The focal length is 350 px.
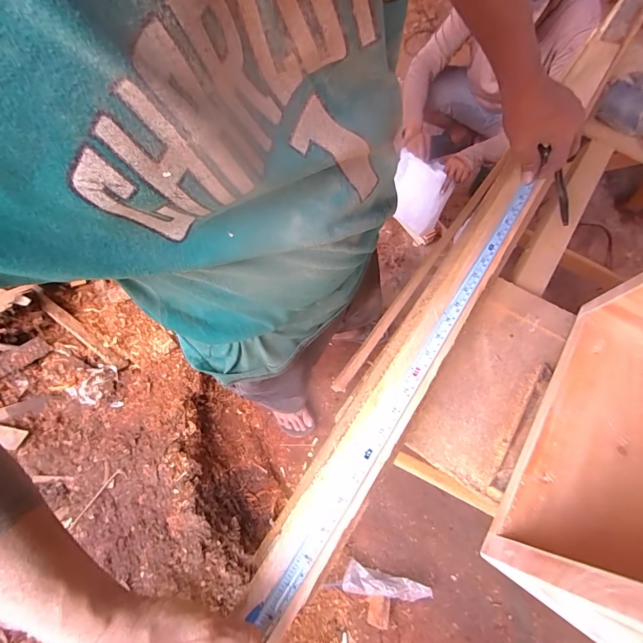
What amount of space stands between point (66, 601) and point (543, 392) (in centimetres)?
47.6

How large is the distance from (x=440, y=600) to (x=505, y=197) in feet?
3.535

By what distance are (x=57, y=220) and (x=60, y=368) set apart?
104.9 cm

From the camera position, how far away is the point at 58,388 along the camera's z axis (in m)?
0.975

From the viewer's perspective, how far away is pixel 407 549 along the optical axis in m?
1.037

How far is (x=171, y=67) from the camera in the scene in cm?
14.9

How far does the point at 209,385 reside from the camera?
1.119 m

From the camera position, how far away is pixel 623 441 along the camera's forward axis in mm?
378

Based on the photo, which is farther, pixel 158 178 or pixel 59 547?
pixel 59 547

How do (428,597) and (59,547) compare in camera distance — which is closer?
(59,547)

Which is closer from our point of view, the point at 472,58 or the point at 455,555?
the point at 455,555

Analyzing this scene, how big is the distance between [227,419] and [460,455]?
879 mm

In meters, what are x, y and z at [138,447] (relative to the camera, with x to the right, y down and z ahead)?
(-0.477, 0.330, 0.897)

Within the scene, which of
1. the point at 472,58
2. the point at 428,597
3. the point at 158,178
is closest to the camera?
the point at 158,178

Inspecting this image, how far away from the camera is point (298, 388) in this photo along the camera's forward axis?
591 mm

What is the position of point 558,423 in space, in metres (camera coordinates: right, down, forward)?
(0.253, 0.110, 0.379)

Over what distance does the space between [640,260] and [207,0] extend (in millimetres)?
1998

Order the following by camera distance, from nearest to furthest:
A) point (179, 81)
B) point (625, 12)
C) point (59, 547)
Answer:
1. point (179, 81)
2. point (59, 547)
3. point (625, 12)

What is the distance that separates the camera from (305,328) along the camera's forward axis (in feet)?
1.533

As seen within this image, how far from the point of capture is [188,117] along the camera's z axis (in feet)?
0.515

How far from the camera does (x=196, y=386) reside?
106.6cm

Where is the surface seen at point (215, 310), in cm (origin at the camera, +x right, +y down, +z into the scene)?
(-9.7, -1.0, 31.9)

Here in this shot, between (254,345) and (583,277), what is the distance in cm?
140.4
